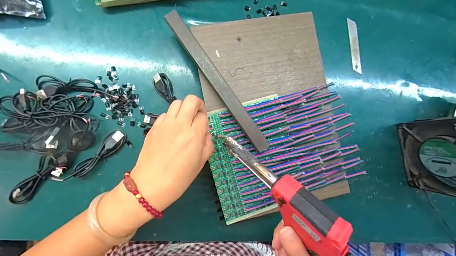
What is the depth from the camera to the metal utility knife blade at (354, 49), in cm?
38.0
